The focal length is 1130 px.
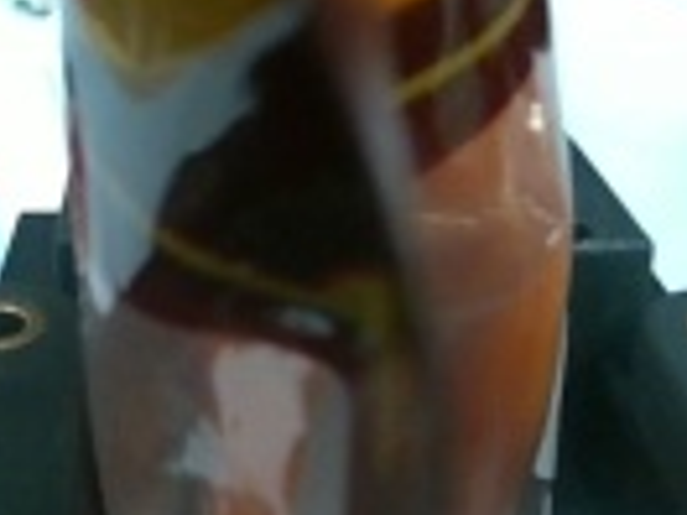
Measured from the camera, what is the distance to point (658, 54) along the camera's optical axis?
45.6 centimetres

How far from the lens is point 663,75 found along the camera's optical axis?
1.470ft

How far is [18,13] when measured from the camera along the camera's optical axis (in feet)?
1.390

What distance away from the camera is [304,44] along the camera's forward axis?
0.056 meters

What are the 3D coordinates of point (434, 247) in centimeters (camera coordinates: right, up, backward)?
(0.5, 0.1, -6.2)

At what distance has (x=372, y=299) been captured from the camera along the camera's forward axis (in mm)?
62

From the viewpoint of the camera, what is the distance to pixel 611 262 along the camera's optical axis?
8.5cm

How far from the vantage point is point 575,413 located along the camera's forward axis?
8.9 centimetres

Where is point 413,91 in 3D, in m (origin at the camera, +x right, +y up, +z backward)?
(0.004, 0.009, -0.059)

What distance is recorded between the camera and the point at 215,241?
0.062 metres

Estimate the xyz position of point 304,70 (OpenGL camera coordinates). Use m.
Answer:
(-0.002, 0.009, -0.057)

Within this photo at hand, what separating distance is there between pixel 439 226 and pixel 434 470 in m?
0.016

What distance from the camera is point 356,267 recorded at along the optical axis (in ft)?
0.202
